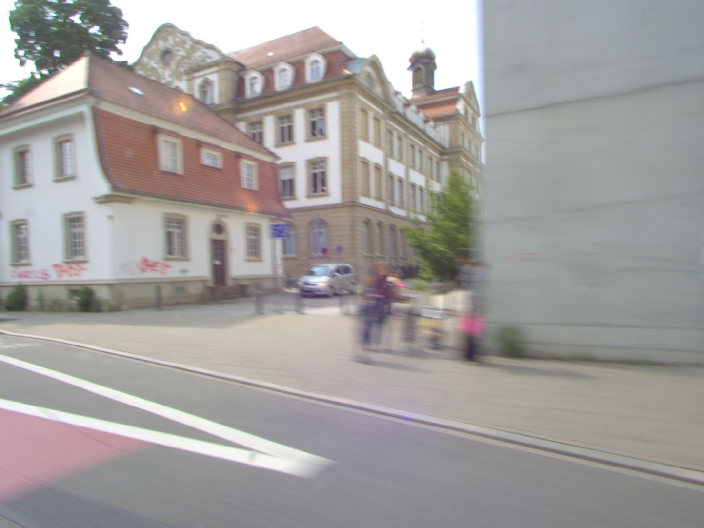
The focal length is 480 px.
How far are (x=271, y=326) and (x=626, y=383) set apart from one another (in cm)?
814

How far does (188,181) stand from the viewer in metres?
21.5

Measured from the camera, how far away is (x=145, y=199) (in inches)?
757

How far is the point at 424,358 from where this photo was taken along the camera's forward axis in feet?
26.2

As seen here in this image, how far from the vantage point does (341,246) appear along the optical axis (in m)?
35.3

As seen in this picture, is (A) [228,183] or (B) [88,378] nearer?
(B) [88,378]

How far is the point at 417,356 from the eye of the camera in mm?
8134

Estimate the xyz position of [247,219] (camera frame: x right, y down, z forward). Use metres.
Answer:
(-5.55, -2.25, 25.06)

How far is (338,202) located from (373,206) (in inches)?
143

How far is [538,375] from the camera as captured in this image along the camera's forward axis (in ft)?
22.1

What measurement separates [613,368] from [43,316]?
1732 cm

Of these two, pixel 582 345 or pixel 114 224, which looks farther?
pixel 114 224

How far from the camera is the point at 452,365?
7.53 meters

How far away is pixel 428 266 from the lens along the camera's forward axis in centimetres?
2865

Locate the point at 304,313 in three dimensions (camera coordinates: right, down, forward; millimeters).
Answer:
(-1472, 1447, 14463)

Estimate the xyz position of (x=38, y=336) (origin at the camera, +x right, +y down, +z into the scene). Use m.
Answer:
(-8.44, 1.87, 12.36)

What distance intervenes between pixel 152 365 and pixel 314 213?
1205 inches

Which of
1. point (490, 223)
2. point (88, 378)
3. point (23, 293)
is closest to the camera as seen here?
point (88, 378)

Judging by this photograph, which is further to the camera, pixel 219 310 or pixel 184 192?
pixel 184 192

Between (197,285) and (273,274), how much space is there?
6060 millimetres

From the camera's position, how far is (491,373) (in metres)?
6.90

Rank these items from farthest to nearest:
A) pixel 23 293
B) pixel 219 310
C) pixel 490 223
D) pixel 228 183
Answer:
pixel 228 183 > pixel 23 293 > pixel 219 310 > pixel 490 223

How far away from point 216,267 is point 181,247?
7.47 feet
